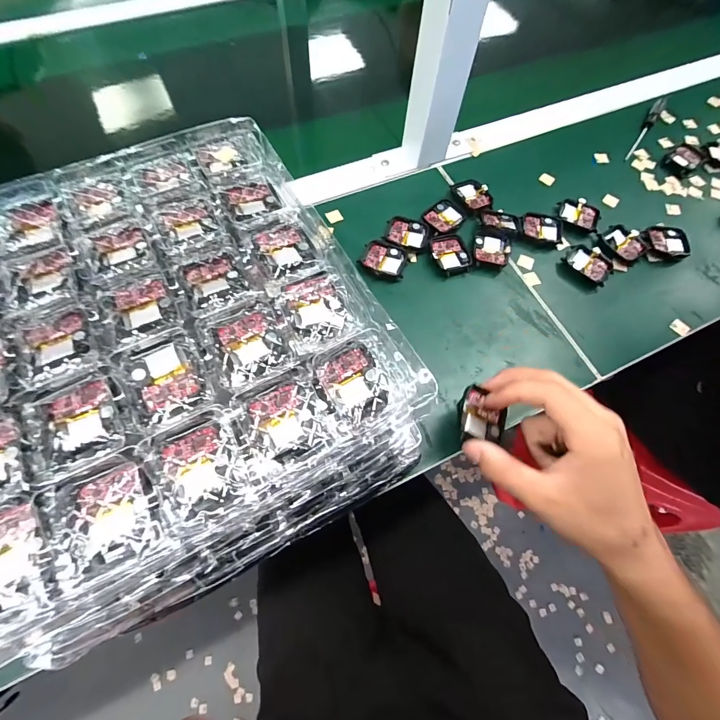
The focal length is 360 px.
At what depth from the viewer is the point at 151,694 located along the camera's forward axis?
773mm

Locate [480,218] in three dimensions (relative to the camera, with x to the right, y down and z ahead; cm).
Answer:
(13.1, -15.3, 39.0)

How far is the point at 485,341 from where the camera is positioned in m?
0.35

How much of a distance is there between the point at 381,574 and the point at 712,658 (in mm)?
372

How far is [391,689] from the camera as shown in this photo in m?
0.35

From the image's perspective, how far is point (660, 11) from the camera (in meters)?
1.09

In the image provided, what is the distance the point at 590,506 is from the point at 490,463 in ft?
0.20

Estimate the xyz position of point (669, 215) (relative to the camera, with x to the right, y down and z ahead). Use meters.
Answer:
(0.359, -0.168, 0.417)

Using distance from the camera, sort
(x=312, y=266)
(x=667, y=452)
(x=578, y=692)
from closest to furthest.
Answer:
(x=312, y=266), (x=667, y=452), (x=578, y=692)

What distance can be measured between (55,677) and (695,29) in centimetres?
201.6

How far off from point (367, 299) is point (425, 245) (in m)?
0.18

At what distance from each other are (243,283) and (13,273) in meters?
0.15

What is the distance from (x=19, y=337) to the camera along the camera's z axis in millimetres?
217

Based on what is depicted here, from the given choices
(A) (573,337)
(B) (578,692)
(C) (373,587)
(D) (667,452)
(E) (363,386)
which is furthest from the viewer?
(B) (578,692)

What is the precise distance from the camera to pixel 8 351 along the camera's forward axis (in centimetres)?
21.3

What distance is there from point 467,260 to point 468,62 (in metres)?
0.18

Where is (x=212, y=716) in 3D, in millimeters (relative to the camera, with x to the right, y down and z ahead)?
(-312, 756, 764)

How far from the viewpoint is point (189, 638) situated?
822 mm

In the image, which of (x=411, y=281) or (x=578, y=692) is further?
(x=578, y=692)

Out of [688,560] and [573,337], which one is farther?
[688,560]

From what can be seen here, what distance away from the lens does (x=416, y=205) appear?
394mm

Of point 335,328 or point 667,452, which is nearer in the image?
point 335,328

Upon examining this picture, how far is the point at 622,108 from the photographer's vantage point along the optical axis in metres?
0.47
